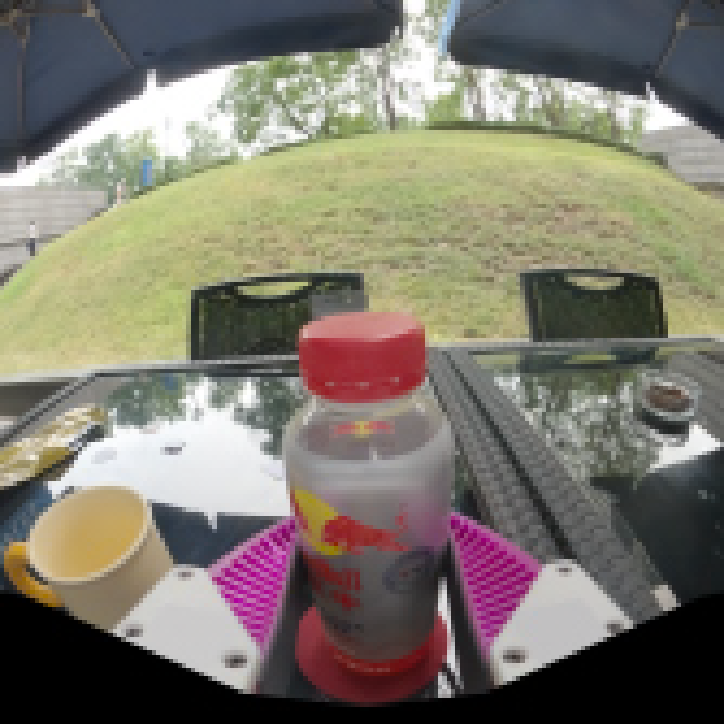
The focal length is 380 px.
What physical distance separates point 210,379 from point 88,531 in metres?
0.475

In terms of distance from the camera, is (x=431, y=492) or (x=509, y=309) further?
(x=509, y=309)

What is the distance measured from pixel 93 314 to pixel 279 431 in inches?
161.53

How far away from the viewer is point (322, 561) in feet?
0.377

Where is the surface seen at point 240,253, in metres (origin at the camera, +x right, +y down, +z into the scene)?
(-1.193, -1.066, 3.497)

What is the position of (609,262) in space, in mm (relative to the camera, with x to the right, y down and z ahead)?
(2430, -986, 3059)

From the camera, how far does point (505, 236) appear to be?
131.06 inches

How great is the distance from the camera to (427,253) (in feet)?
10.666

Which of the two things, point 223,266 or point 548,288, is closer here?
point 548,288

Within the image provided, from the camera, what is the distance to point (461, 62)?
4.176 feet

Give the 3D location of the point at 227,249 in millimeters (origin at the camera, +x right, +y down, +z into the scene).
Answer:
(-1363, -1144, 3567)

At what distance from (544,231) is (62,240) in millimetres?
6961

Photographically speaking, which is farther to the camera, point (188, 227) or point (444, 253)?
point (188, 227)

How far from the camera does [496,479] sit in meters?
0.311

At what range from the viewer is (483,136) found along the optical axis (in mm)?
4405

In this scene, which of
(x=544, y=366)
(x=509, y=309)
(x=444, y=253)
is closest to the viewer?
(x=544, y=366)

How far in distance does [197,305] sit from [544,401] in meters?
0.872

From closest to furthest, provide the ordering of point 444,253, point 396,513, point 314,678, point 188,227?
1. point 396,513
2. point 314,678
3. point 444,253
4. point 188,227

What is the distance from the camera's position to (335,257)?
331.9 cm

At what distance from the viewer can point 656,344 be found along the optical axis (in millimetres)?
652

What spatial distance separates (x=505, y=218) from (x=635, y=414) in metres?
3.616

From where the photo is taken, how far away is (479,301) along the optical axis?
288.7 centimetres

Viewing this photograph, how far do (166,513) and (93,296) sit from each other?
14.610 ft
